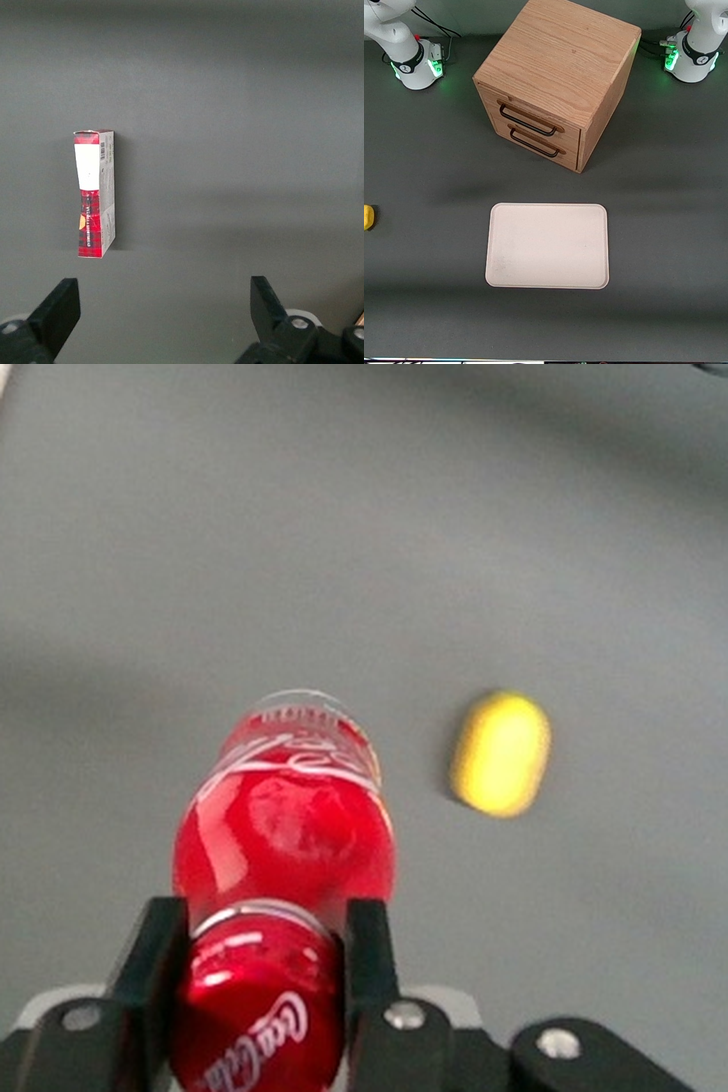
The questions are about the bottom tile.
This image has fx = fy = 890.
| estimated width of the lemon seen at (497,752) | 62 millimetres |
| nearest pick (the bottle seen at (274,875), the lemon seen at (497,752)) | the bottle |
